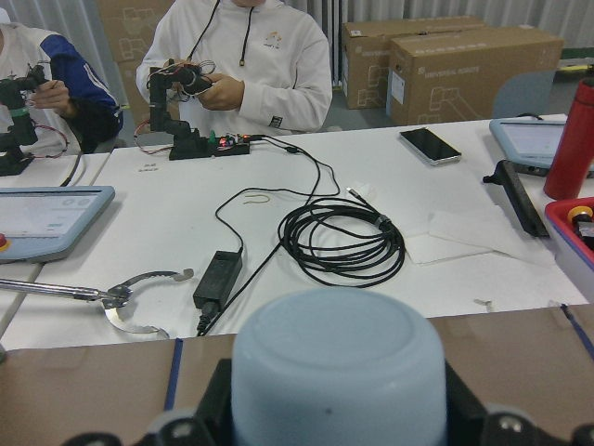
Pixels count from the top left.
Can you tell how far the point at x=450, y=66 is from the camera? Answer: Estimated at 239.1cm.
At what distance from the camera does the point at x=469, y=110 appear? Answer: Roughly 256.5cm from the viewpoint.
How far is the point at x=367, y=230 from me, looking through this camera? Answer: 79.0cm, roughly.
depth of the point at x=460, y=426 Answer: It's roughly 11.9cm from the lens.
Find how much deeper the point at x=243, y=303 is than the point at x=315, y=365 in this image. Answer: Roughly 56.9cm farther from the camera.
In this image, is the point at x=356, y=210 over 200cm away from the camera? True or false? Answer: False
